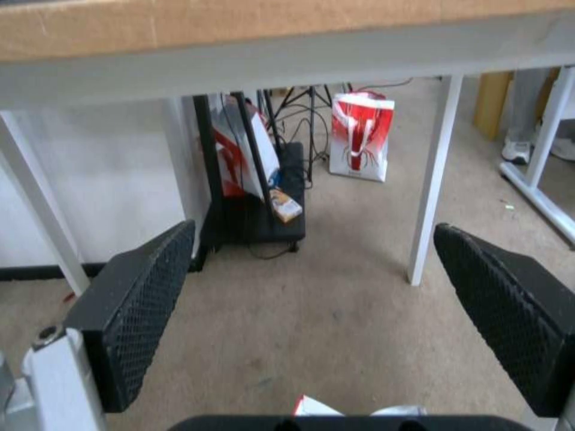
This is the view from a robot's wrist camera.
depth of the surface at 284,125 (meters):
2.031
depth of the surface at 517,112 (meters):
1.487
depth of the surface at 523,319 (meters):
0.077
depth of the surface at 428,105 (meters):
2.197
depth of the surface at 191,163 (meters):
1.097
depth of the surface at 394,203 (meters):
1.352
